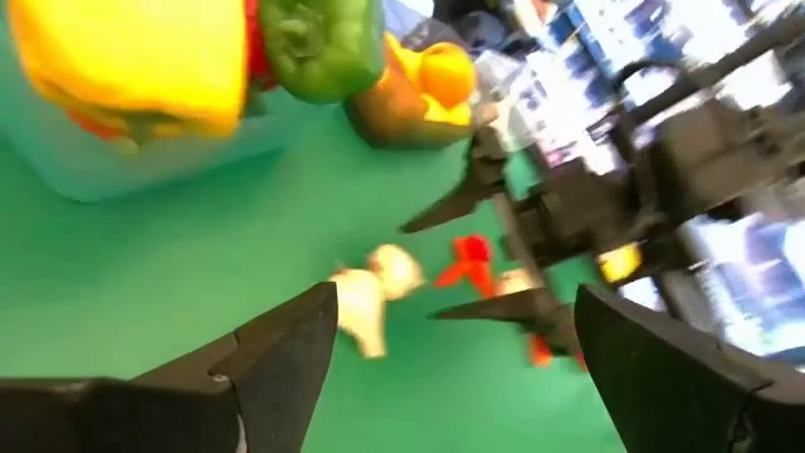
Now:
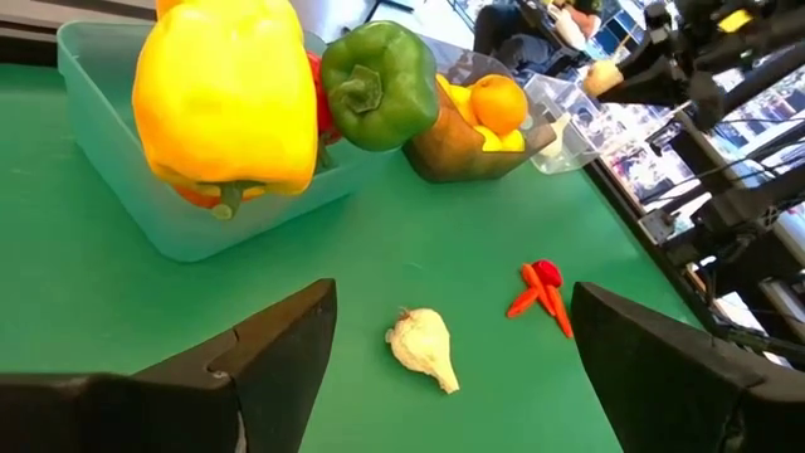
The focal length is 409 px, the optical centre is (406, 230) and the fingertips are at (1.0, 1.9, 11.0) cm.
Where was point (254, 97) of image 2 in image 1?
[169, 15]
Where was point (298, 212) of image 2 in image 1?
[222, 160]
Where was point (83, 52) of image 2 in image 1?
out of view
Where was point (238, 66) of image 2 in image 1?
out of view
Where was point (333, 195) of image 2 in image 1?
[265, 147]
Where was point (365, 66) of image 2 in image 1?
[308, 6]
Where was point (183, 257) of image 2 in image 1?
[78, 195]
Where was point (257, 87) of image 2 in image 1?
[173, 4]
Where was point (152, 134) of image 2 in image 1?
[34, 41]
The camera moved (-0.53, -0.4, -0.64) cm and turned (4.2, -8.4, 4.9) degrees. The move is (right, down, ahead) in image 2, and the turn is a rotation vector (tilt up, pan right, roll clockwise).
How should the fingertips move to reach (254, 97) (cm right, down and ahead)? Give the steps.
Same point in image 1: (169, 15)
Lens distortion: small, but there's too little parallax to triangulate reliably
Depth by eye ~ 15.6 cm
Right of the camera = (x - centre x) * depth / focal length = (254 - 406) * 15.6 / 409 = -5.8 cm
Down from the camera = (y - centre y) * depth / focal length = (97 - 230) * 15.6 / 409 = -5.1 cm
From the fingertips = (right, down, depth) - fingertips = (-5.8, -5.1, 15.6) - (1.0, 1.9, 11.0) = (-6.8, -7.0, 4.6) cm
Would closing now pinch that exact spot? no
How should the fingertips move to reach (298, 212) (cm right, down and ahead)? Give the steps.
Same point in image 1: (222, 160)
Lens distortion: small
Corrected for the turn = (222, 160) rotated by (-4.2, 8.4, -4.9) degrees = (288, 206)
Disparity in x = 288 - 298 = -10 px
Pixels from centre = 288 - 406 = -118 px
Depth = (focal length * move right - pixels from centre * move ahead) / disparity = (409 * (-0.53) - (-118) * (-0.64)) / (-10) = (-216.77 - 75.52) / (-10) = -292.29 / (-10) = 29.2 cm
Right of the camera = (x - centre x) * depth / focal length = (298 - 406) * 29.2 / 409 = -7.7 cm
Down from the camera = (y - centre y) * depth / focal length = (212 - 230) * 29.2 / 409 = -1.3 cm
From the fingertips = (right, down, depth) - fingertips = (-7.7, -1.3, 29.2) - (1.0, 1.9, 11.0) = (-8.7, -3.2, 18.2) cm
Would closing now pinch that exact spot? no
